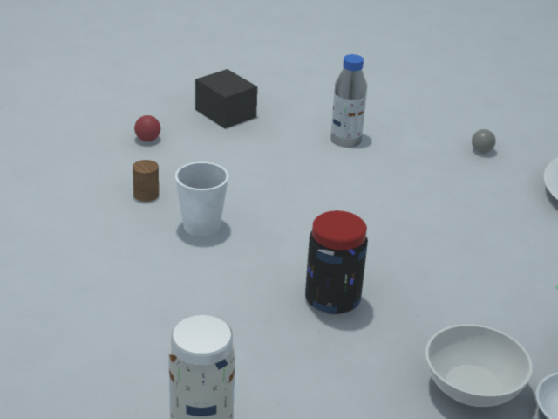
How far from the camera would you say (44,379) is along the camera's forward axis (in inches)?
41.95

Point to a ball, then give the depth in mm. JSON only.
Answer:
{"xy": [483, 140], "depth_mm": 1494}

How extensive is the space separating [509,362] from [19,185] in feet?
2.341

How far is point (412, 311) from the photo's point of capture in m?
1.191

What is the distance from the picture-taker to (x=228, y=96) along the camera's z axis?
1518mm

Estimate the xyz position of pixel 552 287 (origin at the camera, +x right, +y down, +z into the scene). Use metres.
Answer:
(0.344, 0.098, 1.242)

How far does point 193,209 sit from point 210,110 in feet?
1.071

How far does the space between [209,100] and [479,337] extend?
2.084 feet

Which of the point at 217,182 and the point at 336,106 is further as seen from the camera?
the point at 336,106

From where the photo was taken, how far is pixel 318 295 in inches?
45.82

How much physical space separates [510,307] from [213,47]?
32.53 inches

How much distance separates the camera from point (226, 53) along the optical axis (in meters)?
1.776

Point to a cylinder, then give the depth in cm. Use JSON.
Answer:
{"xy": [146, 180], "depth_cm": 134.4}

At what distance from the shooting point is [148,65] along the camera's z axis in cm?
172.0

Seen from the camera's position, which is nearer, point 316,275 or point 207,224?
point 316,275

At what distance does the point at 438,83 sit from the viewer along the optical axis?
1714 mm

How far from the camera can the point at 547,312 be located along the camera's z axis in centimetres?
120.1

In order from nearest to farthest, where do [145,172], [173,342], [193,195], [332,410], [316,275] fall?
[173,342], [332,410], [316,275], [193,195], [145,172]

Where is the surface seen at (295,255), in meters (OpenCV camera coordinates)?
(0.021, 0.059, 1.275)
